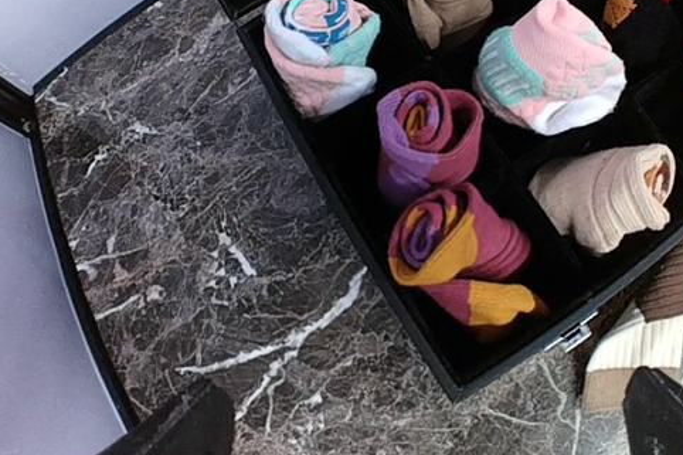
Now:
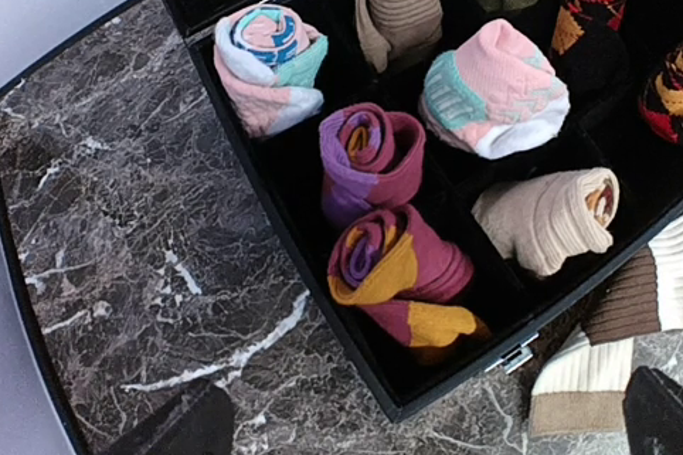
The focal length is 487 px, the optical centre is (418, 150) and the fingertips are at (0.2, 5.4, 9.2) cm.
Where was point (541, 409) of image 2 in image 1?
[595, 386]
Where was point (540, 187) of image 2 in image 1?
[598, 164]
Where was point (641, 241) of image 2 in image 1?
out of view
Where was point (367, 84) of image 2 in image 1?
[421, 61]
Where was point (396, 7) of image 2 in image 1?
out of view
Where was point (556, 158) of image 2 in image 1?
[610, 132]
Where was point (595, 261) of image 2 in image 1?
[653, 238]
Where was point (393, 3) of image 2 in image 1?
out of view
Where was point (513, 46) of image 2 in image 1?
[570, 21]
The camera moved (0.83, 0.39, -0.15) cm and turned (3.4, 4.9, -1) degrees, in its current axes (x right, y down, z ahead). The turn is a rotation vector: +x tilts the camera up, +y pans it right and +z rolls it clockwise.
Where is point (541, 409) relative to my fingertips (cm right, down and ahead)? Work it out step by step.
In image 1: (595, 386)
Lens distortion: too large to triangulate
Depth by eye: about 25.5 cm
Right of the camera: about 7.3 cm
Down from the camera: about 15.4 cm
From the fingertips = (right, down, depth) - fingertips = (7.3, 15.4, 25.5) - (0.2, 5.4, 9.2) = (7.1, 10.0, 16.3) cm
If I closed now, would that point be between the fingertips? no
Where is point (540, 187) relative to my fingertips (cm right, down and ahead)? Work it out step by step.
In image 1: (598, 164)
Lens distortion: too large to triangulate
Depth by eye: about 24.6 cm
Right of the camera = (x - centre x) * depth / focal length = (540 - 418) * 24.6 / 487 = 6.2 cm
Down from the camera = (y - centre y) * depth / focal length = (187 - 150) * 24.6 / 487 = 1.9 cm
From the fingertips = (right, down, depth) - fingertips = (6.2, 1.9, 24.6) - (0.2, 5.4, 9.2) = (6.0, -3.5, 15.4) cm
If I closed now, would that point be between the fingertips? no
